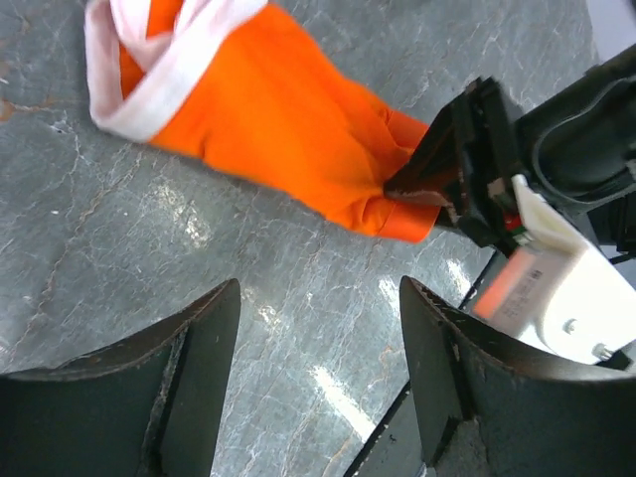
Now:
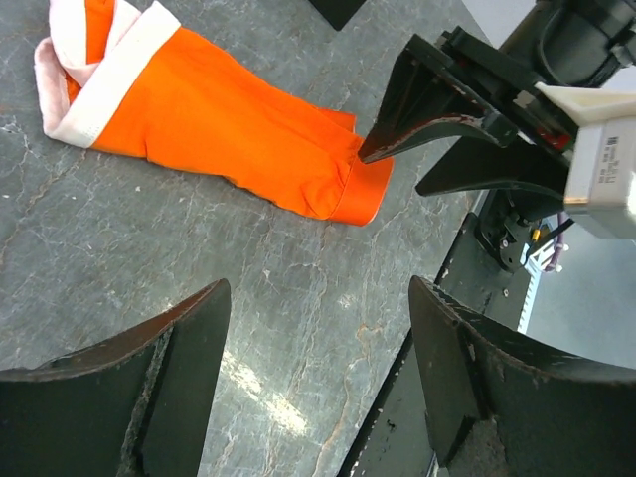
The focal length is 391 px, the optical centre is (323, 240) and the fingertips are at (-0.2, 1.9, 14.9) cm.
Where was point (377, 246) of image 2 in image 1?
[417, 266]
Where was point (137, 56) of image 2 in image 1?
[213, 39]
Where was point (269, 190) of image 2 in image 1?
[323, 206]
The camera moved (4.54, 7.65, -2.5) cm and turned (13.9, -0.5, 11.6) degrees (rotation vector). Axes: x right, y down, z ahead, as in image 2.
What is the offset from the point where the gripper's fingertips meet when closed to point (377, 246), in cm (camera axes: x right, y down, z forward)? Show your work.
Match in image 1: (417, 266)
Lens distortion: small
Without the rotation = (417, 266) rotated by (-13.9, 0.5, -11.6) degrees = (438, 343)
Shift in y = 343 - 246 = 97 px
Pixels from centre = 343 - 240 = 103 px
Depth = (focal length * move down - pixels from centre * move ahead) / shift = (391 * 7.65 - 103 * (-2.5)) / 97 = (2991.15 - (-257.5)) / 97 = 3248.65 / 97 = 33.5 cm
Right of the camera = (x - centre x) * depth / focal length = (377 - 323) * 33.5 / 391 = 4.6 cm
Down from the camera = (y - centre y) * depth / focal length = (246 - 240) * 33.5 / 391 = 0.5 cm
From the fingertips = (right, down, depth) - fingertips = (4.6, 0.5, 33.5) - (-0.2, 1.9, 14.9) = (4.8, -1.4, 18.6) cm
Between the fingers? no
